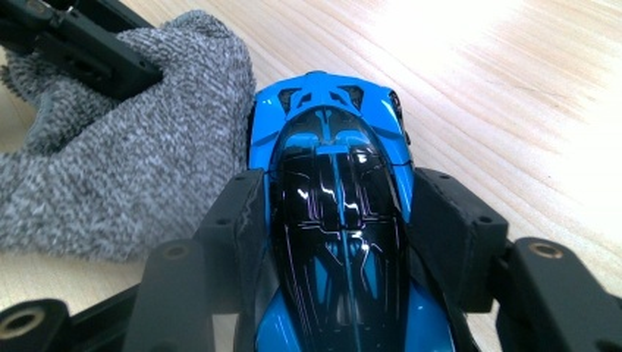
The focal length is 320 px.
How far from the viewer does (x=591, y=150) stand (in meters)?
0.152

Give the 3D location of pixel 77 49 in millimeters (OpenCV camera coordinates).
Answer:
(-90, -49, 121)

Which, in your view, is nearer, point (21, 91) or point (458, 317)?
point (458, 317)

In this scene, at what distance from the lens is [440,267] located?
0.078 meters

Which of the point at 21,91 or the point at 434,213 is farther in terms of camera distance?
the point at 21,91

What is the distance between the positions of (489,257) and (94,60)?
0.490 feet

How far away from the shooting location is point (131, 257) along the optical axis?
110 millimetres

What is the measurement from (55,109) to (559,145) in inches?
8.82

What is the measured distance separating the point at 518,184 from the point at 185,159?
5.62 inches

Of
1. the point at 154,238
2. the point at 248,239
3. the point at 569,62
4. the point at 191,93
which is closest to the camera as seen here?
the point at 248,239

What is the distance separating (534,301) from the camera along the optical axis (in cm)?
5.3

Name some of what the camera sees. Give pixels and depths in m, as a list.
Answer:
- blue toy car (333,191): 0.087 m

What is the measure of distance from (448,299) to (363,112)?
8.2 cm

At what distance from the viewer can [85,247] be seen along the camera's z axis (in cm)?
10.7

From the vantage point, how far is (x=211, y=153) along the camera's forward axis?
12.3 centimetres

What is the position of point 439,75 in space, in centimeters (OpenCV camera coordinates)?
(7.2, -5.6, 17.9)

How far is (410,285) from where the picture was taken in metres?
0.081

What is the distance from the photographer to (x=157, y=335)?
45 mm
